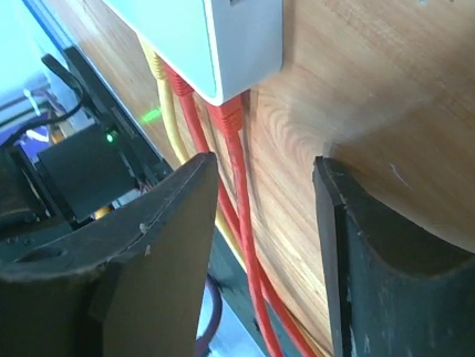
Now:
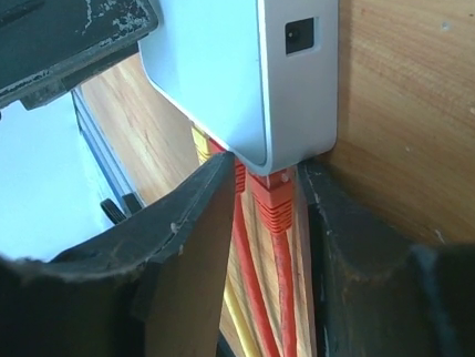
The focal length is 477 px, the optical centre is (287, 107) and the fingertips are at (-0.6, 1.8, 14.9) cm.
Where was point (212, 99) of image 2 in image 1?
[156, 24]
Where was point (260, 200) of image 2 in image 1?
[212, 111]
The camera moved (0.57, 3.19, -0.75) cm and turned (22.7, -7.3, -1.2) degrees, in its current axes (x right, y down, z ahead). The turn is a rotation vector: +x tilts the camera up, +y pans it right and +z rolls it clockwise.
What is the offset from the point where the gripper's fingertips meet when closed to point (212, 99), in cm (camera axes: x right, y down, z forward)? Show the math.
In image 1: (156, 24)
Lens distortion: small
Corrected for the turn = (156, 24) rotated by (-22.7, 7.3, 1.2) degrees = (219, 213)
Parallax in y = 213 − 99 = 114 px
Pixels from centre = 213 − 107 = 106 px
Depth = (focal length × move down − pixels from centre × move ahead) / parallax = (477 × 3.19 − 106 × (-0.75)) / 114 = (1521.63 − (-79.5)) / 114 = 1601.13 / 114 = 14.0 cm
Right of the camera = (x − centre x) × depth / focal length = (212 − 287) × 14.0 / 477 = -2.2 cm
Down from the camera = (y − centre y) × depth / focal length = (99 − 107) × 14.0 / 477 = -0.2 cm
Offset = (right, down, depth) − fingertips = (-2.2, -0.2, 14.0) − (-0.6, 1.8, 14.9) = (-1.6, -2.0, -0.9) cm
Between the fingers? no
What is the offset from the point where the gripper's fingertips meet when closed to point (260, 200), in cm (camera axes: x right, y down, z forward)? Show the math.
In image 1: (212, 111)
Lens distortion: small
Corrected for the turn = (212, 111) rotated by (-22.7, 7.3, 1.2) degrees = (268, 309)
Parallax in y = 309 − 200 = 109 px
Pixels from centre = 309 − 107 = 202 px
Depth = (focal length × move down − pixels from centre × move ahead) / parallax = (477 × 3.19 − 202 × (-0.75)) / 109 = (1521.63 − (-151.5)) / 109 = 1673.13 / 109 = 15.3 cm
Right of the camera = (x − centre x) × depth / focal length = (260 − 287) × 15.3 / 477 = -0.9 cm
Down from the camera = (y − centre y) × depth / focal length = (200 − 107) × 15.3 / 477 = 3.0 cm
Offset = (right, down, depth) − fingertips = (-0.9, 3.0, 15.3) − (-0.6, 1.8, 14.9) = (-0.3, 1.2, 0.4) cm
Between the fingers? maybe
